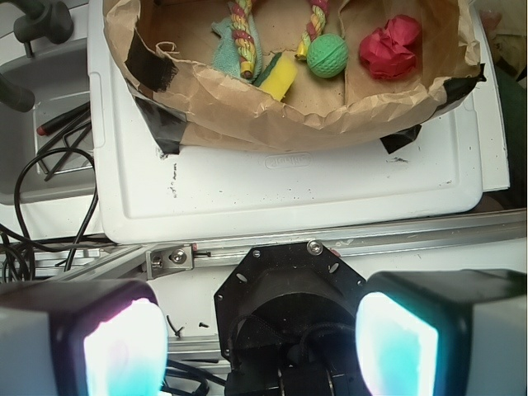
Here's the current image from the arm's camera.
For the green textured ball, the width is 4 cm.
